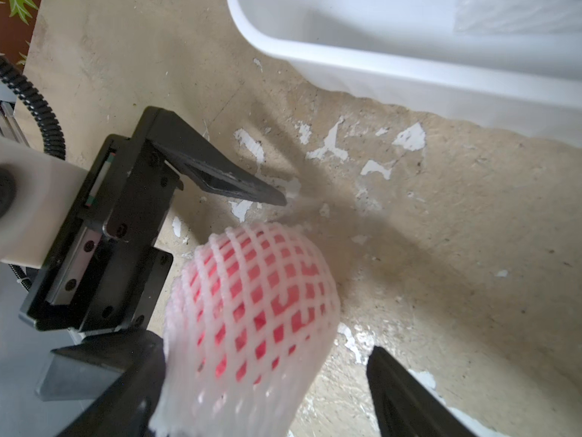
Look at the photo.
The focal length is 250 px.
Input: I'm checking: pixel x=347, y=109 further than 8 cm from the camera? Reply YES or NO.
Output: YES
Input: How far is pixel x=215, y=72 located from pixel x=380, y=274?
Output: Roughly 19.0 cm
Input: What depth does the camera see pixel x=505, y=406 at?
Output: Roughly 13.0 cm
